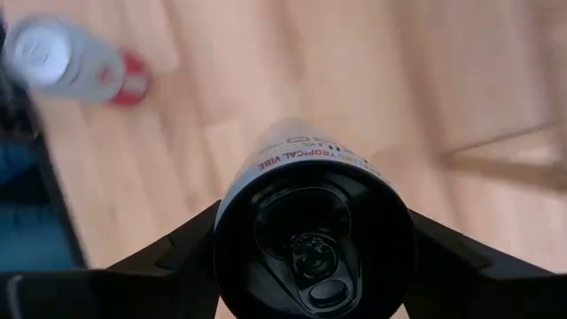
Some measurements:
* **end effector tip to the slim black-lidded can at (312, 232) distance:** 3 centimeters
